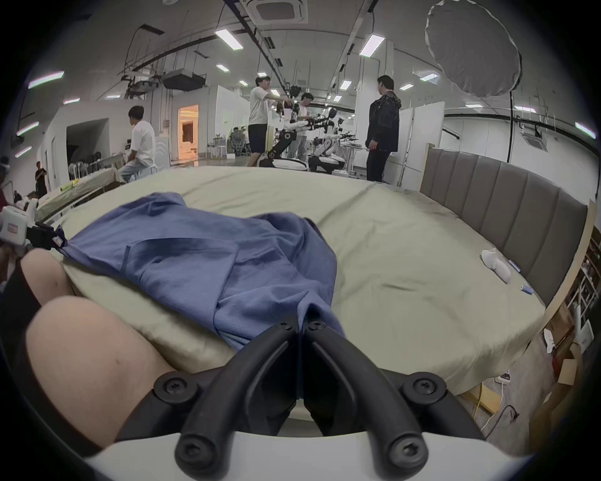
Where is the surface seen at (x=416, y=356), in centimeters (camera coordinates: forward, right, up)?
(13.9, 12.6, -12.5)

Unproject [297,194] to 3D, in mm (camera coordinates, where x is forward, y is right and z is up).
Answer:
(591, -9, 158)

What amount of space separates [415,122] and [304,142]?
215.8 centimetres

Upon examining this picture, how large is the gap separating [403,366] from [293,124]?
2.61 meters

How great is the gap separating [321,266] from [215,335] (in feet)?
0.48

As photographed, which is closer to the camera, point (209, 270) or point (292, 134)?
point (209, 270)

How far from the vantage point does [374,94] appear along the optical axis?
431.4 cm

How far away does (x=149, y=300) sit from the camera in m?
0.16

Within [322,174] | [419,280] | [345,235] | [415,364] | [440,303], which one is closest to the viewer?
[415,364]

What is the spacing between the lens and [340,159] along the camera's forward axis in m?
4.29

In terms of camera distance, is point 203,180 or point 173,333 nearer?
point 173,333

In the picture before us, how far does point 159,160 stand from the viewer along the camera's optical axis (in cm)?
208.9

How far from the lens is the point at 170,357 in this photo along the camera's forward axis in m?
0.12

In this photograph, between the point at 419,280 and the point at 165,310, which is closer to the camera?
the point at 165,310

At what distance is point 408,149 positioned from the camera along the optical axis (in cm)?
273.2

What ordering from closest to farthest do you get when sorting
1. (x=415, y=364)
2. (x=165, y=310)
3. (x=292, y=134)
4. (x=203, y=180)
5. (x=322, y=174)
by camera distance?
(x=415, y=364)
(x=165, y=310)
(x=203, y=180)
(x=322, y=174)
(x=292, y=134)

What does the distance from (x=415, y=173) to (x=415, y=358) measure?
3361 millimetres

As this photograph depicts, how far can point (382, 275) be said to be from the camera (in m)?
0.26

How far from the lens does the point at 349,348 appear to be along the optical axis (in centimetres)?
7.1

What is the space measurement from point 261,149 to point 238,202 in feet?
7.69

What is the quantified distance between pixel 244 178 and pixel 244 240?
2.085 ft

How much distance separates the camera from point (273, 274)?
19.2 cm

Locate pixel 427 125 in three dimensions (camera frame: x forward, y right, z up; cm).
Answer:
(201.0, 207.8, 189.4)
